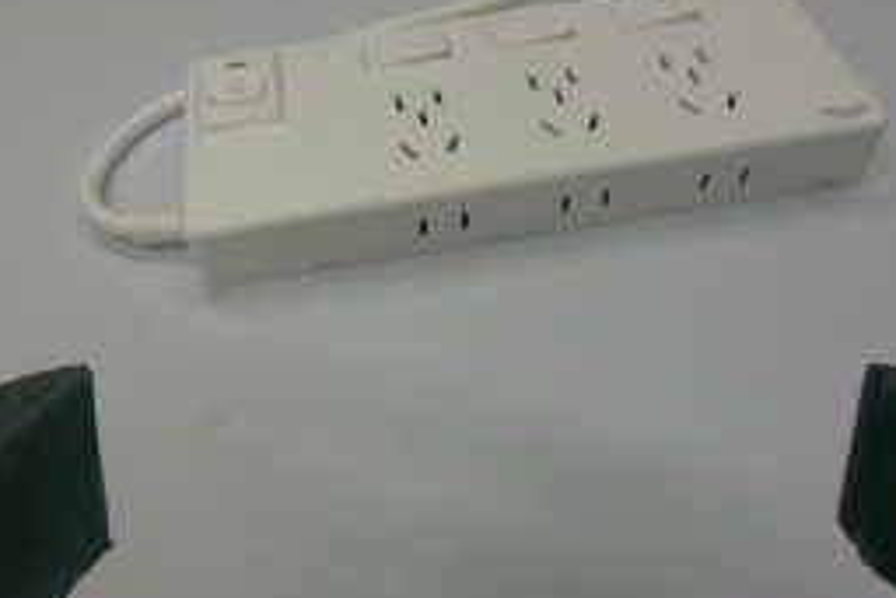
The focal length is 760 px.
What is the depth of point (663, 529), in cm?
18.1
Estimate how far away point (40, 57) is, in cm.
32.0
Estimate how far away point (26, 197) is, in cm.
26.9
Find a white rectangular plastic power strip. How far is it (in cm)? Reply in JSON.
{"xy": [533, 124], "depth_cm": 23.4}
